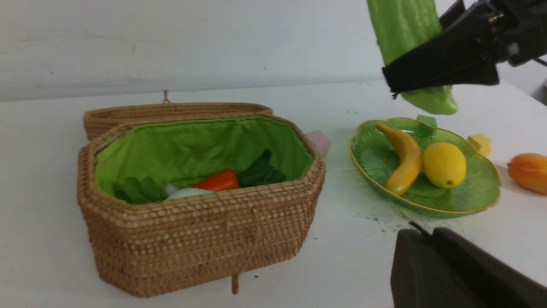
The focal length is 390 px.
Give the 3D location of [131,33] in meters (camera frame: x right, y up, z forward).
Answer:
(-0.262, 0.226, 0.702)

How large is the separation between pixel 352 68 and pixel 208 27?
387mm

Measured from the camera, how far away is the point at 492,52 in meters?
0.268

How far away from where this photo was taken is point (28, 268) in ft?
1.404

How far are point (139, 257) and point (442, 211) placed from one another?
0.418 m

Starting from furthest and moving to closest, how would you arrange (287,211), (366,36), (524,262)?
1. (366,36)
2. (524,262)
3. (287,211)

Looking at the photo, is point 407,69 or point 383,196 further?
point 383,196

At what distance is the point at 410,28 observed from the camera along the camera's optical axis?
0.974 feet

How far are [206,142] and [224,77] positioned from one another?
0.364 m

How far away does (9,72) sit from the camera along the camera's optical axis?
0.662 meters

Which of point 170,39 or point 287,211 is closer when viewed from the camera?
point 287,211

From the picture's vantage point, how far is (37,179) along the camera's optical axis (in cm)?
53.7

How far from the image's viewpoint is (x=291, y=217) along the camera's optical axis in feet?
1.420

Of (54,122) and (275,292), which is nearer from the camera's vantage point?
(275,292)

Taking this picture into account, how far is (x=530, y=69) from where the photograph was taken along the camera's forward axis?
1.218 m

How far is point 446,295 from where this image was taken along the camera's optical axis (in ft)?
0.277

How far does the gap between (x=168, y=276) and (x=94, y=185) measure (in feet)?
0.411

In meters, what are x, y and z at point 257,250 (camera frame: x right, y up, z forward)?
(-0.022, -0.106, 0.444)

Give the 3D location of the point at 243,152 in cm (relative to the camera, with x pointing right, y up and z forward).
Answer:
(-4.5, 0.9, 53.4)

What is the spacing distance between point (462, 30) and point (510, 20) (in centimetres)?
3.0

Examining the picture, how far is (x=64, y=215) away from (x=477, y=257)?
1.683 feet

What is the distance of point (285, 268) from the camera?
48.7 centimetres

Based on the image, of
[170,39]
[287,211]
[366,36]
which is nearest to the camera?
[287,211]
